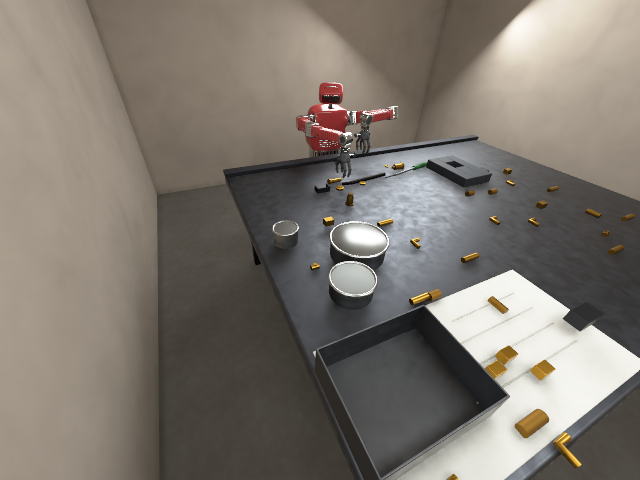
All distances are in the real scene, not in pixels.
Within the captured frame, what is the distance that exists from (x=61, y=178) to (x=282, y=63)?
105.60 inches

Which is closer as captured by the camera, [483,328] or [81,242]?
[483,328]

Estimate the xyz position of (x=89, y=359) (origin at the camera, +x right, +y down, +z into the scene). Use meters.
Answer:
(-0.773, 0.401, 0.925)

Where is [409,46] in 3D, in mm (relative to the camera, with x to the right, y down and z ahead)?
(1149, -2484, 3541)

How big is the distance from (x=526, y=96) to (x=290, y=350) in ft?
11.22

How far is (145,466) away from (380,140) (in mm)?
4231

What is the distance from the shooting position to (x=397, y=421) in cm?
75.4

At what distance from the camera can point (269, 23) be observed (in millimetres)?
2787

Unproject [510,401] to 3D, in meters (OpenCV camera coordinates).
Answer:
(0.557, 0.472, 0.807)

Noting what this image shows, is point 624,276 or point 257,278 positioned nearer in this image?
point 624,276

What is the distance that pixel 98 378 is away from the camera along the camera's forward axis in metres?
0.95

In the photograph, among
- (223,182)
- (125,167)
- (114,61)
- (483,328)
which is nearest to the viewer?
(483,328)

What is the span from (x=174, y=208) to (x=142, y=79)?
4.105 feet

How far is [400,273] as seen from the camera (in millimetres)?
1225

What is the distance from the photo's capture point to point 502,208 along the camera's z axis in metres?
1.72

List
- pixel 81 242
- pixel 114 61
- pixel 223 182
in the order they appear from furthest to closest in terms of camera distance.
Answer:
1. pixel 223 182
2. pixel 114 61
3. pixel 81 242

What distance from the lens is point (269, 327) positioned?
1.88 m

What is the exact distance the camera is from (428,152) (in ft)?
8.09

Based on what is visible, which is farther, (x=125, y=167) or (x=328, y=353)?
(x=125, y=167)

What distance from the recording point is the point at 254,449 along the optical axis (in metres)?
1.34

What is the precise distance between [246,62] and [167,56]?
74.0cm

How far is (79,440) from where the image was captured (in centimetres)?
77.0

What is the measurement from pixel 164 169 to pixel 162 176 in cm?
8.9
